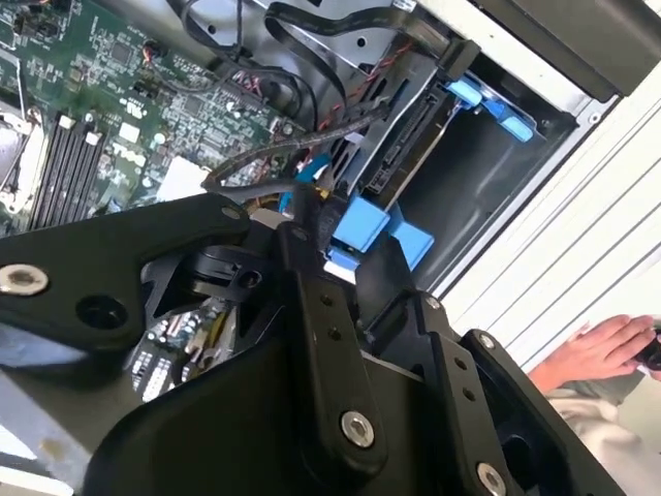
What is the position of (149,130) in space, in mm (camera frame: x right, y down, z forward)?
(-144, -93, 325)

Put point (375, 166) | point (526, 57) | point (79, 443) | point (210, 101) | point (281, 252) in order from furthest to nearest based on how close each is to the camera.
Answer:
1. point (210, 101)
2. point (375, 166)
3. point (526, 57)
4. point (281, 252)
5. point (79, 443)

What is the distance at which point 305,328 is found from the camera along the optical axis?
8.1 cm

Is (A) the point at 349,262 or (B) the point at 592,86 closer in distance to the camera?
(B) the point at 592,86

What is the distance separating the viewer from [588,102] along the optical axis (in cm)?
17.7

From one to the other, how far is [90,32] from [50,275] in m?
0.303

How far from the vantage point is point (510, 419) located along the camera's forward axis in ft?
0.330

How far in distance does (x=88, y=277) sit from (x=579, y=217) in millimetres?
422

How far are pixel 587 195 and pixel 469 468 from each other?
381 millimetres

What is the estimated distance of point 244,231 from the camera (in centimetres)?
10.7

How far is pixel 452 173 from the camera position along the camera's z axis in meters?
0.271

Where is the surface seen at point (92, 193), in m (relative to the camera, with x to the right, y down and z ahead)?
(-0.204, -0.045, 0.350)

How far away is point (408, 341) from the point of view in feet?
0.366

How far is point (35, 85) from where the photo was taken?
1.007 feet

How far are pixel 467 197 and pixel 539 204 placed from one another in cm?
17.5

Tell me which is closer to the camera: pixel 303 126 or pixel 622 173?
pixel 303 126

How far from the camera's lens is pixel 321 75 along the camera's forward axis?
0.317 meters

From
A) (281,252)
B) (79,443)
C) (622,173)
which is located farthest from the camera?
(622,173)

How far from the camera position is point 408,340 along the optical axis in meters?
0.112

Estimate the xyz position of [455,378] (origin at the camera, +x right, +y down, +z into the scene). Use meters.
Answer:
(0.028, 0.029, 0.090)

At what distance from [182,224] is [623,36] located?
0.187 meters

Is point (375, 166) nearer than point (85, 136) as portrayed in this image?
Yes

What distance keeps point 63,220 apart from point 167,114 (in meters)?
0.139
